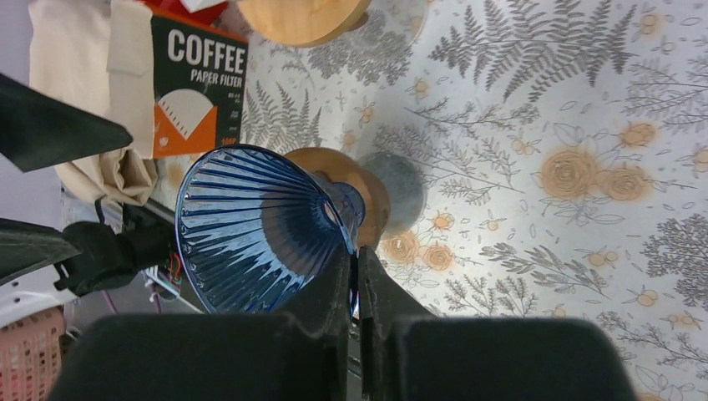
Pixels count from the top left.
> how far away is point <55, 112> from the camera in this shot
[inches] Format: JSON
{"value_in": 8.1}
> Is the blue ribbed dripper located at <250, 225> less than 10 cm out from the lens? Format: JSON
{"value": false}
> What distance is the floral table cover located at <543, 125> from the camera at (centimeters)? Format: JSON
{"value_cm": 30.9}
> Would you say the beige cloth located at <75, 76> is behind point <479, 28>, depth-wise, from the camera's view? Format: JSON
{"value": true}
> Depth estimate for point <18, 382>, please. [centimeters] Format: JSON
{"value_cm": 71.3}
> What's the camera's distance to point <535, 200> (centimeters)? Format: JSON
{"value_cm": 32.2}
